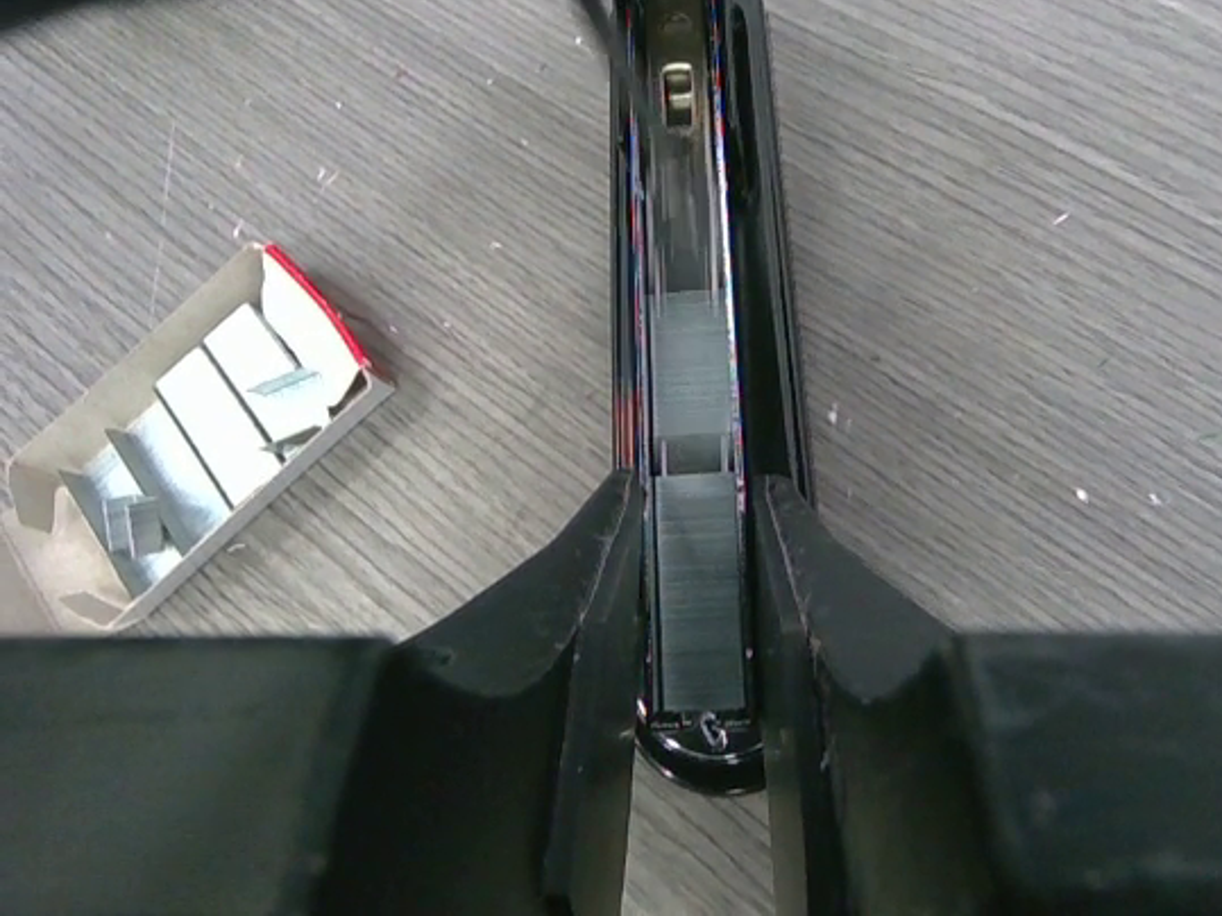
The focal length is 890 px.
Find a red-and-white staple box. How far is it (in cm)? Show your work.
Location: (193, 429)
Edge pixels: (93, 387), (234, 541)
Apparent span = sqrt((234 - 93)^2 + (541 - 387)^2) = 209 px
Physical span: about 4.3 cm
Depth = focal length * physical span / apparent span = 890 * 4.3 / 209 = 18.3 cm
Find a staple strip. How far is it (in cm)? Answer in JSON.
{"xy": [699, 588], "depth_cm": 13.0}
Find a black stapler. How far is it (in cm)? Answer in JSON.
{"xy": [694, 166], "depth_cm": 14.5}
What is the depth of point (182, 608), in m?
0.17
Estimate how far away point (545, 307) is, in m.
0.18
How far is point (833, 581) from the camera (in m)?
0.10
